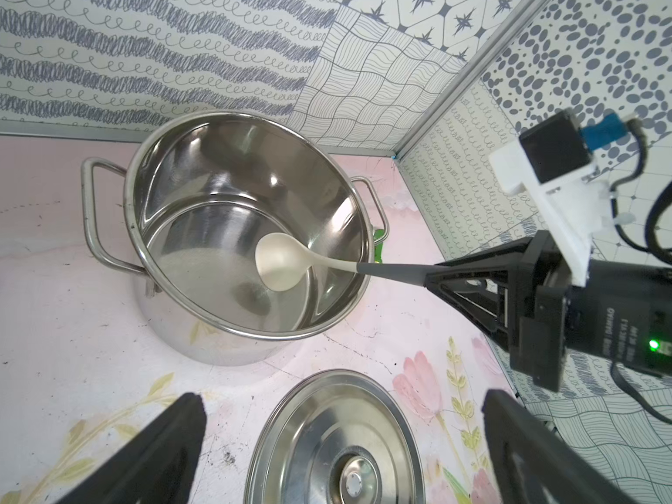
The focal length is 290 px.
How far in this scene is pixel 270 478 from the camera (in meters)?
0.35

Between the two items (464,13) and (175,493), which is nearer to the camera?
(175,493)

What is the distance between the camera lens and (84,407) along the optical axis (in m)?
0.31

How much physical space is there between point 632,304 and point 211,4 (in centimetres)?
50.2

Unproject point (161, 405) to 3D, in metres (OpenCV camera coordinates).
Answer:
(-0.194, 0.160, 0.337)

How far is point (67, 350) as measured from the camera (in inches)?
12.49

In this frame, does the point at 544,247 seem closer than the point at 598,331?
No

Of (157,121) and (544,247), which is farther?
(157,121)

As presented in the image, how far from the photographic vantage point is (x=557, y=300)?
0.512 feet

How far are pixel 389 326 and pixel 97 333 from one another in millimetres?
424

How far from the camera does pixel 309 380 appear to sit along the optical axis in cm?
43.0

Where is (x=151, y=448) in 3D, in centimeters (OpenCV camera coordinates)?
(-4.5, 4.5, 7.4)

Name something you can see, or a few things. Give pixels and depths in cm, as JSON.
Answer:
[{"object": "steel pot", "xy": [202, 169], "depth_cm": 39.7}, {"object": "spoon", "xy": [281, 261], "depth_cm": 40.3}]

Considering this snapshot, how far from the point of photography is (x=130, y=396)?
1.072 ft

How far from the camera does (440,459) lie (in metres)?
0.48

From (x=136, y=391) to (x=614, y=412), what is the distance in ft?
2.69

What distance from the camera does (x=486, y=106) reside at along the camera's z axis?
0.68m

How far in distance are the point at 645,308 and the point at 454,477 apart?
45.5 cm
